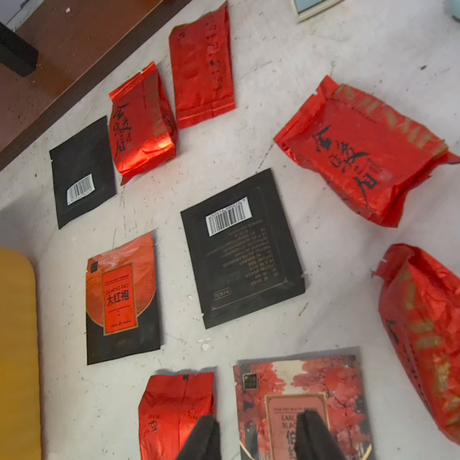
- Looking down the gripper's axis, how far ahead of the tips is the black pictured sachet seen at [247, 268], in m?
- 0.12 m
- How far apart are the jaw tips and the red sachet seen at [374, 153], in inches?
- 6 in
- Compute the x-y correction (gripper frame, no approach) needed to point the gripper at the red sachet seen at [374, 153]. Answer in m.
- right: 0.07 m, up: 0.06 m
